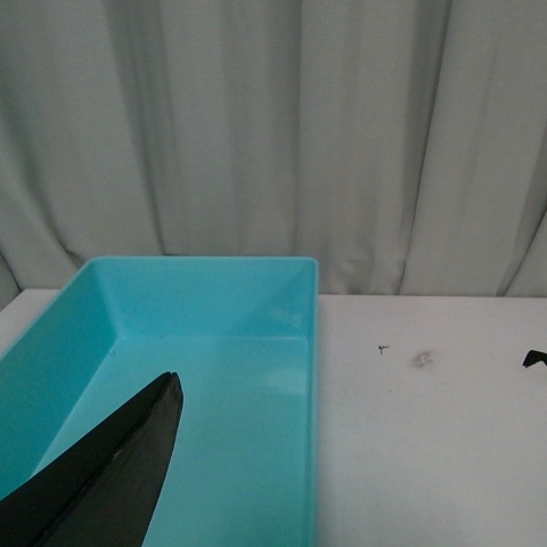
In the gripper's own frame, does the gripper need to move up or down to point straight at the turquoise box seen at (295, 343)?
down

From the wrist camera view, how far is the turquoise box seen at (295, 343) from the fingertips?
0.422 meters

